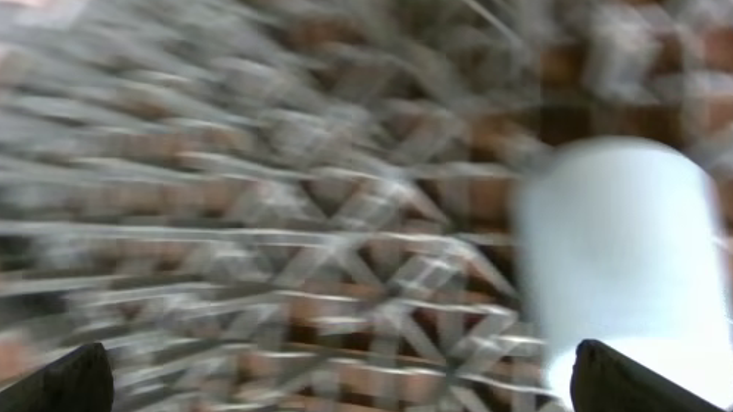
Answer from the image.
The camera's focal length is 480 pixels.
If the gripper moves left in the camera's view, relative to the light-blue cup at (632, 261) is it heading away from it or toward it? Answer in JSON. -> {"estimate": "away from it"}
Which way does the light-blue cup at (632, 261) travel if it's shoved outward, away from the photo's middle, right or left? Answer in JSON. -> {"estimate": "right"}
